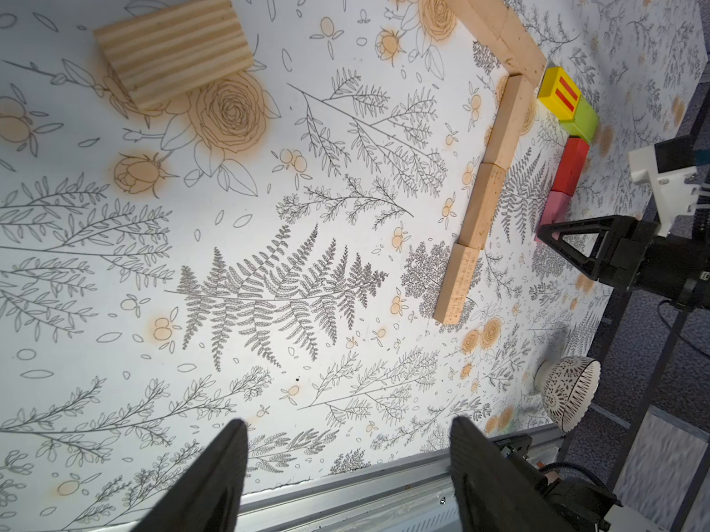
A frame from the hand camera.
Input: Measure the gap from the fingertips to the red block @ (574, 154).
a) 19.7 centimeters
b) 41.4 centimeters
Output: b
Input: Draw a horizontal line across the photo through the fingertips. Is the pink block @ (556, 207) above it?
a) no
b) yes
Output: b
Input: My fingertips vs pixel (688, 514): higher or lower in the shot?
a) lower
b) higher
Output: b
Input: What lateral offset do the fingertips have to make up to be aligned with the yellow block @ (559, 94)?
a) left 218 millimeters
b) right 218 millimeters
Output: b
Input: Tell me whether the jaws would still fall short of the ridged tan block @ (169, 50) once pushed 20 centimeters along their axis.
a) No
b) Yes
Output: a
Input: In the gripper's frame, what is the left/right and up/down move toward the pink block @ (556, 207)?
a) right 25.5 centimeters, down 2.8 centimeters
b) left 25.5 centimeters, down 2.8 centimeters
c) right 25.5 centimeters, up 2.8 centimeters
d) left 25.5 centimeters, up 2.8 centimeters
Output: a
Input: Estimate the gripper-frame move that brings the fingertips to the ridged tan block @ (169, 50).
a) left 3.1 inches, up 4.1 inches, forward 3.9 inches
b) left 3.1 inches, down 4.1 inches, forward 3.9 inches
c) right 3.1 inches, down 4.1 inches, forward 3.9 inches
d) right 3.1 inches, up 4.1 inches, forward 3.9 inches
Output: a
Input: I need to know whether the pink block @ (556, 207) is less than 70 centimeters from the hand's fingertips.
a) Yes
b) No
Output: a
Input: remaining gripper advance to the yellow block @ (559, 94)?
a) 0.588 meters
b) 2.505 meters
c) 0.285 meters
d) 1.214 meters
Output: c
